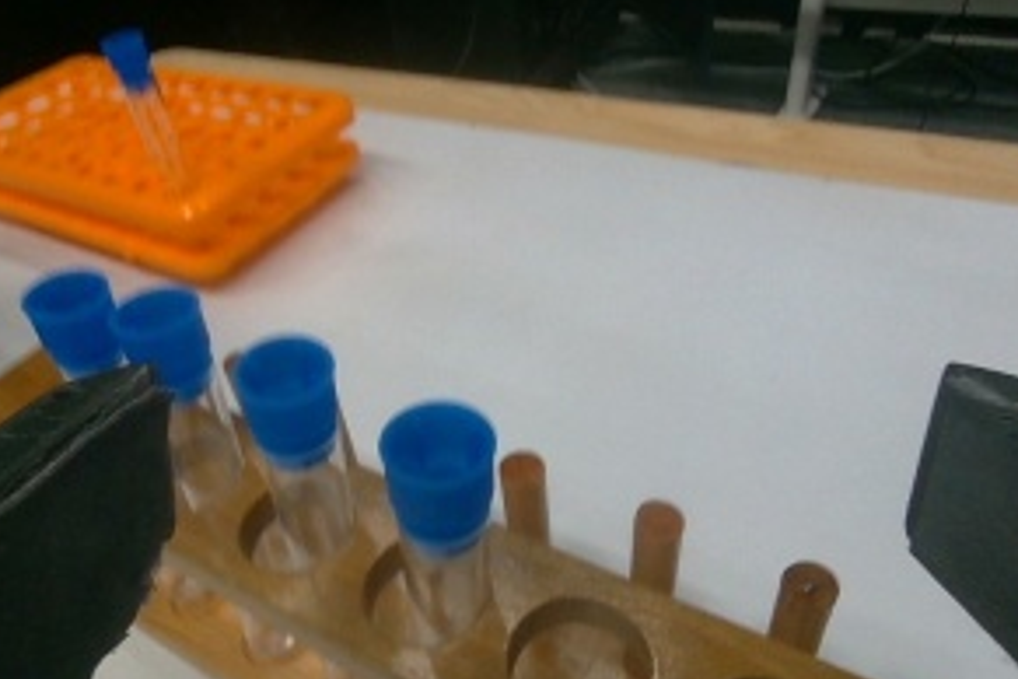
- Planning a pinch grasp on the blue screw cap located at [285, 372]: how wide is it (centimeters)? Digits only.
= 1.5
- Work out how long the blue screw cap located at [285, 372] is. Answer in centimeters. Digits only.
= 2.2
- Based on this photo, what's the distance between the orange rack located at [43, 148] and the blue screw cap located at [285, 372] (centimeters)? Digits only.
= 35.4
